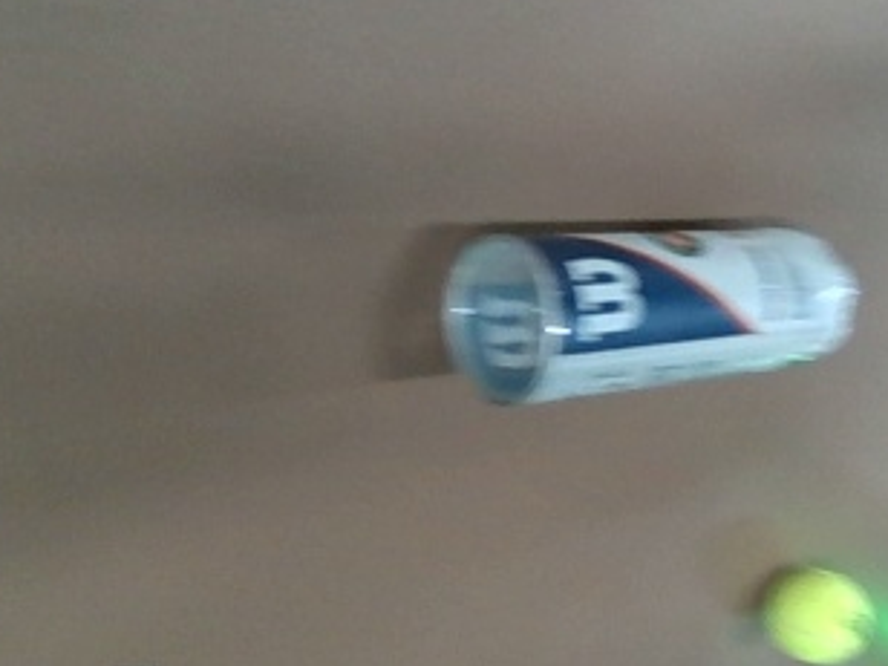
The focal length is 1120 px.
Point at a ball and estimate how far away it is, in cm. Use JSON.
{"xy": [817, 612], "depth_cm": 79.2}
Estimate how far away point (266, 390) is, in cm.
47.7
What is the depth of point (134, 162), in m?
0.398
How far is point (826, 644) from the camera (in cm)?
79.1
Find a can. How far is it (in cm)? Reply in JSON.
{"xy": [560, 315], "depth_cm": 47.1}
